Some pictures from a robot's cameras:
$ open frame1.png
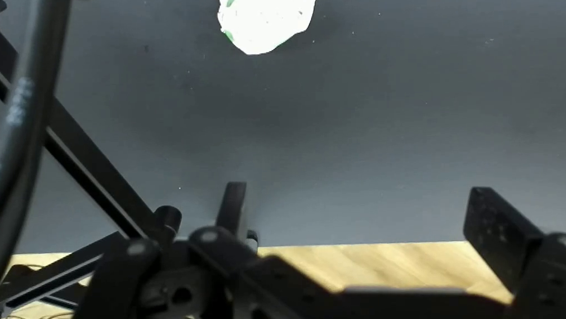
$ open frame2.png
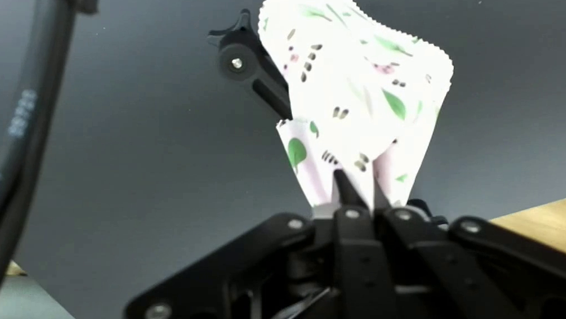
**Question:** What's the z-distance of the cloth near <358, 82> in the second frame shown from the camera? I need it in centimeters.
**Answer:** 17.0

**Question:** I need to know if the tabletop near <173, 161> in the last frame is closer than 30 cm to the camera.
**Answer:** no

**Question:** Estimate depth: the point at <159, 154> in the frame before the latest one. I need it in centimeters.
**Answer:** 56.3

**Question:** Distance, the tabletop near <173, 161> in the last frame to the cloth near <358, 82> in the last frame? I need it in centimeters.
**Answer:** 42.9

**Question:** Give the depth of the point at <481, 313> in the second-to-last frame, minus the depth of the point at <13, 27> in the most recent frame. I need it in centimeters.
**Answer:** -35.8

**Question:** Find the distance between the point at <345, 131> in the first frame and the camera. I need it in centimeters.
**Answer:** 55.0

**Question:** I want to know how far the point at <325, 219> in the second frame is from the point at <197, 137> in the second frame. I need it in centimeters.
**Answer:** 42.6

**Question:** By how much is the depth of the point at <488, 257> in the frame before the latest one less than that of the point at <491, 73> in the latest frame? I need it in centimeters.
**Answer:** 36.3

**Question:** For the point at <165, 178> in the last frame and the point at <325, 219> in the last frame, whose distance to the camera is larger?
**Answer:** point at <165, 178> in the last frame

